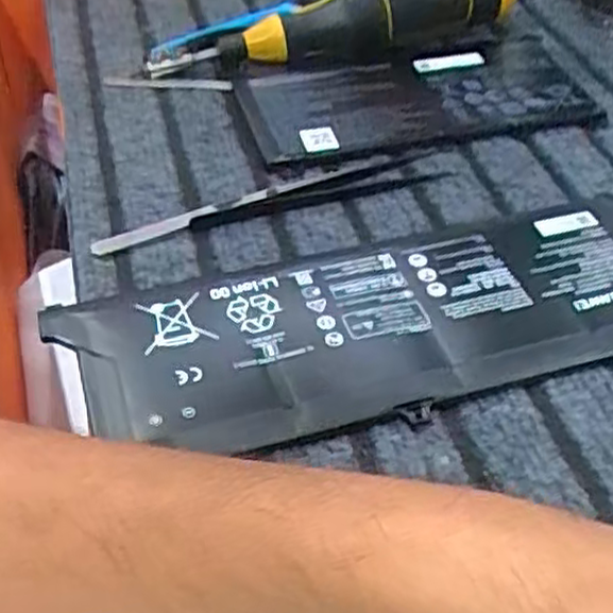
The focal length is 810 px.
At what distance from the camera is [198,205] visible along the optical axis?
37.8cm

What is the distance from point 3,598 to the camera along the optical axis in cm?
17.9

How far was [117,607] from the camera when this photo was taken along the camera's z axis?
174mm

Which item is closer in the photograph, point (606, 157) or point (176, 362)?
point (176, 362)

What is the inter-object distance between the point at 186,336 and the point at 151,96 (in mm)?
188

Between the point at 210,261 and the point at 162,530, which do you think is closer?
the point at 162,530

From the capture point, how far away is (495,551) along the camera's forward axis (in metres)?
0.16

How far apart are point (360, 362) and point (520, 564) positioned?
0.486 feet

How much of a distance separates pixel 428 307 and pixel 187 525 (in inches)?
6.93

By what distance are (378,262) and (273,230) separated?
2.07 inches

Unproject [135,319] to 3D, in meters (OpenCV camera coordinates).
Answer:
(-0.067, 0.005, 0.318)

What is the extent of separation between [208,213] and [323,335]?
3.70 inches

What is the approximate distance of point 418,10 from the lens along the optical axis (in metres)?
0.47

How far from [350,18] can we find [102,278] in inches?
8.97

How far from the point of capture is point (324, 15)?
0.47m

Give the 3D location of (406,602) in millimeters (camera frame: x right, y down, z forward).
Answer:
(20, 60, 162)

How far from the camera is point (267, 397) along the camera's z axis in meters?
0.29

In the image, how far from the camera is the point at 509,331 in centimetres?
32.0

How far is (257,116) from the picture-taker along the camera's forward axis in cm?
43.2

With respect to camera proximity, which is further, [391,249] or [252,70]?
[252,70]

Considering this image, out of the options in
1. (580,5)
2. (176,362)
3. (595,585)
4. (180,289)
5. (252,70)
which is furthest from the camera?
(580,5)

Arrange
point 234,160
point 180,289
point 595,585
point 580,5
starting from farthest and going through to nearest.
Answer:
point 580,5 → point 234,160 → point 180,289 → point 595,585

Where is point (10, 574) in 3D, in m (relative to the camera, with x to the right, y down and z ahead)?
(-0.066, 0.060, 0.179)
